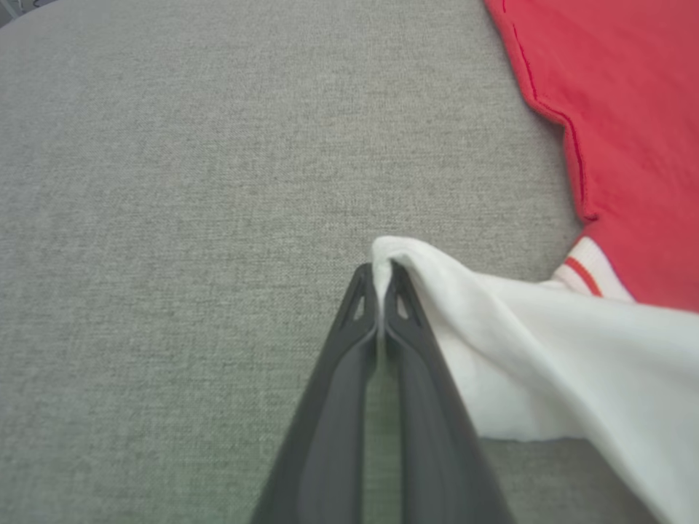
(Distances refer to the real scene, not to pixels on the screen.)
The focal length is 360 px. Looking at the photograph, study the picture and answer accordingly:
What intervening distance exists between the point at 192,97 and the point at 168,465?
0.511ft

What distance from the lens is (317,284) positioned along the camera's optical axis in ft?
0.392

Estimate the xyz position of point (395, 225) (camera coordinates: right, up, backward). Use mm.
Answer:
(16, 13, -127)

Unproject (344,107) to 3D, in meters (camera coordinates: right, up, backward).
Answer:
(-0.002, 0.070, -0.159)

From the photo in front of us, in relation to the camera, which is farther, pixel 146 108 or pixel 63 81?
pixel 63 81

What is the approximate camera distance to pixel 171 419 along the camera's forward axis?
0.105 m

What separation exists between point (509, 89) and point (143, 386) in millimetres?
186

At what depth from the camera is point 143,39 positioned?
20.7 cm

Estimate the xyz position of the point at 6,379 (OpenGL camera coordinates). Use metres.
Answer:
(-0.109, -0.037, -0.114)

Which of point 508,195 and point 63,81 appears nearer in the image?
point 508,195

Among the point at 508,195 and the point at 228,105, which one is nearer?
the point at 508,195

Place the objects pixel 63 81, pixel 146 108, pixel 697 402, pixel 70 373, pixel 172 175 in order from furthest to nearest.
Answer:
pixel 63 81 → pixel 146 108 → pixel 172 175 → pixel 70 373 → pixel 697 402

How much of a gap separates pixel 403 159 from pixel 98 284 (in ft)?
0.395

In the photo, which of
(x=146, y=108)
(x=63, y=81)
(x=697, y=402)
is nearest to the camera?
(x=697, y=402)

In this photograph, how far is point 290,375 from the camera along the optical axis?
0.352 ft

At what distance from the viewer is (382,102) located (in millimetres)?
159

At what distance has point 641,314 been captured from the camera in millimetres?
95

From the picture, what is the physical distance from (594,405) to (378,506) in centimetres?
6.2

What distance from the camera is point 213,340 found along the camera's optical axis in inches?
4.48

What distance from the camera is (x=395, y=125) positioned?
0.495 feet

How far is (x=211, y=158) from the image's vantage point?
150 mm

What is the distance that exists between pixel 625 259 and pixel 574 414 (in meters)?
0.053

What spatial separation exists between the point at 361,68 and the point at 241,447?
6.65 inches
